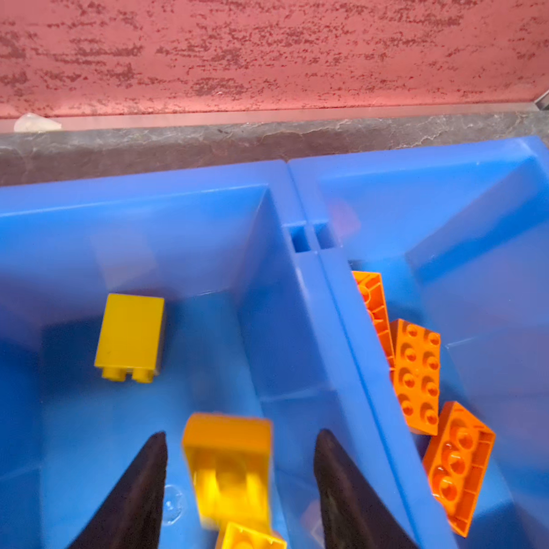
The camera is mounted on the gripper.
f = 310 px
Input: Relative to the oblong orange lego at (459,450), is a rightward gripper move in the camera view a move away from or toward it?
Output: toward
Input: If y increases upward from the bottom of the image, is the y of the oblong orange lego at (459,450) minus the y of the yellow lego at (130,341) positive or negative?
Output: negative
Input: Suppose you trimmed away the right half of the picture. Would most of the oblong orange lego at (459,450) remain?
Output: no
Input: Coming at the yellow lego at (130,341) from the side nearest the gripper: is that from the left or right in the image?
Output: right
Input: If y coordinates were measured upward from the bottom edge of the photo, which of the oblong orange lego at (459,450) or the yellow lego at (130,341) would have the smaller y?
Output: the oblong orange lego
